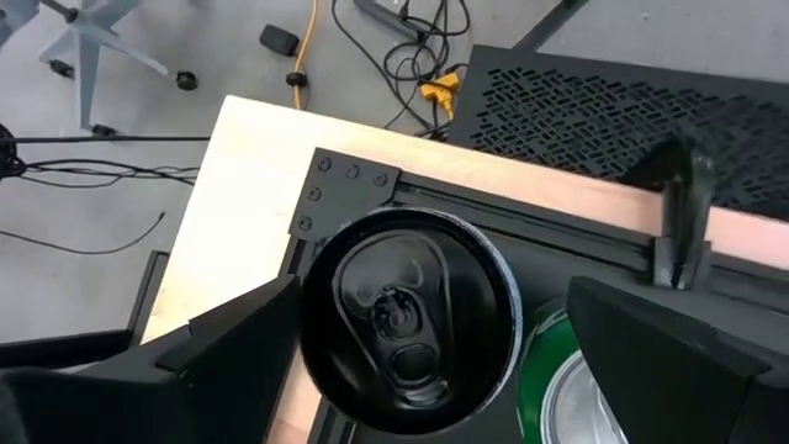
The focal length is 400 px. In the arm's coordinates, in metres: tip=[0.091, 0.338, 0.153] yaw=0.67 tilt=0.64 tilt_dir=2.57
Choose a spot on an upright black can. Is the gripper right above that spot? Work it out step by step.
Upright black can: pixel (407, 317)
Going straight down, the gripper lands at: (435, 295)
Offset right in the picture ≈ -0.005 m
Offset up in the picture ≈ -0.006 m
Picture right, in the arm's axes = (cos(yaw), sin(yaw)) = (cos(0.67), sin(0.67)) = (0.784, 0.621)
Picture up, in the arm's axes = (-sin(yaw), cos(yaw)) = (-0.621, 0.784)
Move = offset right × picture right + offset up × picture up = -0.005 × (0.784, 0.621) + (-0.006) × (-0.621, 0.784) = (0.000, -0.008) m
New position = tip + move = (0.091, 0.338) + (0.000, -0.008) = (0.091, 0.330) m
Length of the move = √(0.000² + (-0.008)²) = 0.008 m
Lined up (within 0.02 m)? 0.008 < 0.02, so yes
